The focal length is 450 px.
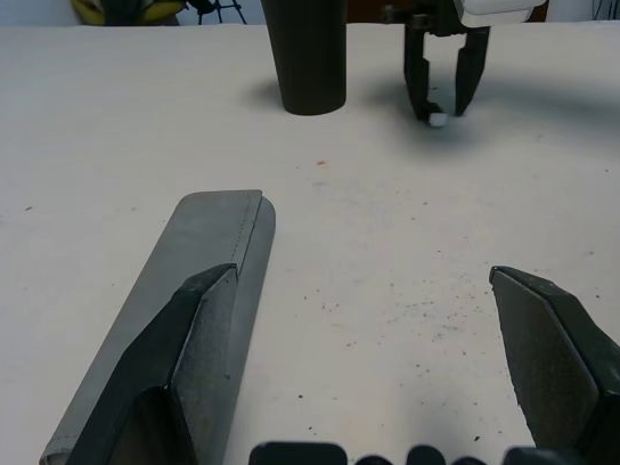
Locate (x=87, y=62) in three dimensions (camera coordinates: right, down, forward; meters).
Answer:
(-0.311, -0.238, 0.629)

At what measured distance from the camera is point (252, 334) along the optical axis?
20.2 cm

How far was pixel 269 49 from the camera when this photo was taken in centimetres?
57.9

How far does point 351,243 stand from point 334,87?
193 millimetres

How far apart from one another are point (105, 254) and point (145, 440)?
0.211 metres

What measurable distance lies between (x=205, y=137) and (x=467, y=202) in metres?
0.225

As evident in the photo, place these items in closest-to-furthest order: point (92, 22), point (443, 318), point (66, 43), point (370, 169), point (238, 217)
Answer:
point (443, 318), point (238, 217), point (370, 169), point (66, 43), point (92, 22)

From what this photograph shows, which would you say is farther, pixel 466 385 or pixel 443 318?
pixel 443 318

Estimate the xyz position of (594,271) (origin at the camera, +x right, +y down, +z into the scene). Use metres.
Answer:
(0.136, 0.019, 0.208)

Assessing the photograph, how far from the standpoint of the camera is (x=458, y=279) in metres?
0.215

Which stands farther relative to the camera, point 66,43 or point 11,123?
point 66,43

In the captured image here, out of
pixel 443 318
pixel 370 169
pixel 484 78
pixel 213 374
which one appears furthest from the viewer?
pixel 484 78

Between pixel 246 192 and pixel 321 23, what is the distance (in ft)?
0.573

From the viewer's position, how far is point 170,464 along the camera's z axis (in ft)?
0.269

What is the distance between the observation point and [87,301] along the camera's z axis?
23.2cm

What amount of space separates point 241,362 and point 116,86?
45.0 centimetres

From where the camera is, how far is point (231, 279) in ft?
0.390

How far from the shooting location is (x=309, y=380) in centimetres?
18.0

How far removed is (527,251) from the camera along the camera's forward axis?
0.225 meters

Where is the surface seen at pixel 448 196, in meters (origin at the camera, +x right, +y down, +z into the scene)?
(0.085, -0.022, 0.272)

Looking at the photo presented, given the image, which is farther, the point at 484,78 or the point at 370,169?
the point at 484,78

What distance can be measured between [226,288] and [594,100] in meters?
0.376

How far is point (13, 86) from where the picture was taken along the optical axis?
1.857 feet
